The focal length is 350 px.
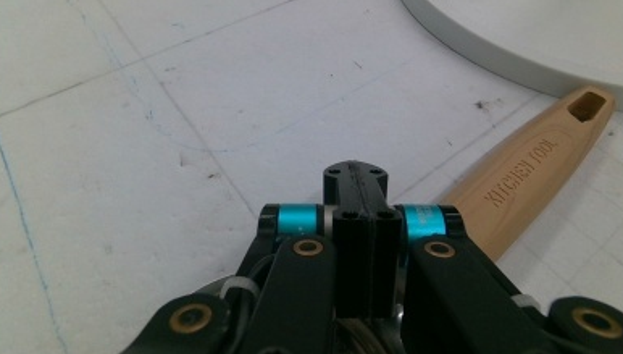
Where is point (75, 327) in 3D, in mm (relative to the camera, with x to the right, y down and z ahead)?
(-68, 43, 101)

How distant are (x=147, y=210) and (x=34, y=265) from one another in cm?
3.6

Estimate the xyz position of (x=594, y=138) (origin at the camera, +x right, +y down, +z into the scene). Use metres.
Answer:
(0.105, -0.014, 0.127)

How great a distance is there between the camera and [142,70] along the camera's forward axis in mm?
164

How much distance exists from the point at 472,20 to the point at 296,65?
8.8 cm

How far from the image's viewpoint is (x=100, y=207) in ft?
0.40

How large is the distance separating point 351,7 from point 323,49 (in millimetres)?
41

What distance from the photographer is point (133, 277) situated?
4.31 inches

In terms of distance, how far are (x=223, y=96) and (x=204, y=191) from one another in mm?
49

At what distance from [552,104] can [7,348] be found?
0.663ft

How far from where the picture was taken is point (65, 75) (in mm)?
162

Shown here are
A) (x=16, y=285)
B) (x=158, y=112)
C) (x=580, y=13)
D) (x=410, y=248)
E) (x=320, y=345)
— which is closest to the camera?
(x=320, y=345)

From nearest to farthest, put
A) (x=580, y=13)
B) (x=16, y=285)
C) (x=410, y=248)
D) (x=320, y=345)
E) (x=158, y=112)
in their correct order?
(x=320, y=345) → (x=410, y=248) → (x=16, y=285) → (x=158, y=112) → (x=580, y=13)

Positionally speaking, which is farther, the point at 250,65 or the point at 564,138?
the point at 250,65

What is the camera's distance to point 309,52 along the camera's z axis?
0.17 meters

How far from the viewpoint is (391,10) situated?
0.19 meters

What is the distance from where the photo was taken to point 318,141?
140mm

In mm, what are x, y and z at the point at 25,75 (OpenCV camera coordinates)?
(-131, -47, 162)

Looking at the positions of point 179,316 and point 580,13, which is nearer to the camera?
point 179,316

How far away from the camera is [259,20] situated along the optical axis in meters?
0.19

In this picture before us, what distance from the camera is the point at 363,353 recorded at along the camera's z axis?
8.0 cm

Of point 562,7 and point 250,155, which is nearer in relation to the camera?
point 250,155

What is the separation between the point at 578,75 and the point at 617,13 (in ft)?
0.21
